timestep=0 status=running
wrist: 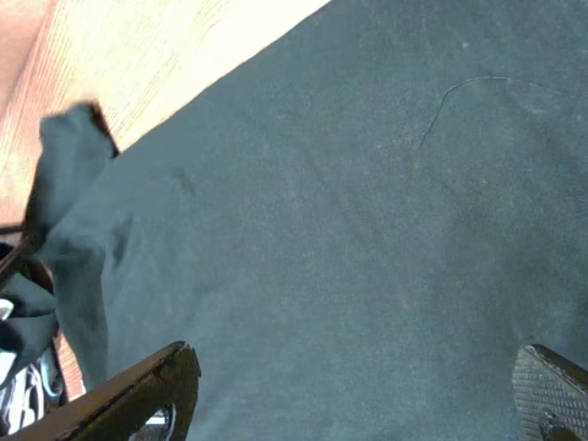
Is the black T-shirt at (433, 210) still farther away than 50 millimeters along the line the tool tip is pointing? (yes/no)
Yes
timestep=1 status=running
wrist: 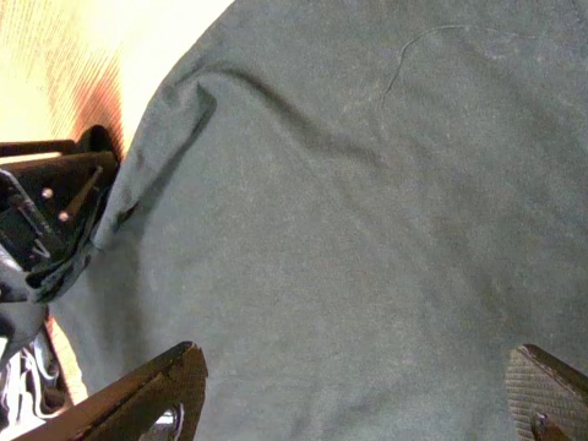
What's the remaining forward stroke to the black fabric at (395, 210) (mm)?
117 millimeters
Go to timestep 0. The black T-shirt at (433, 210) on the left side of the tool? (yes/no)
No
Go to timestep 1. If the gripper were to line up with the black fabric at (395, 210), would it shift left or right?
Right
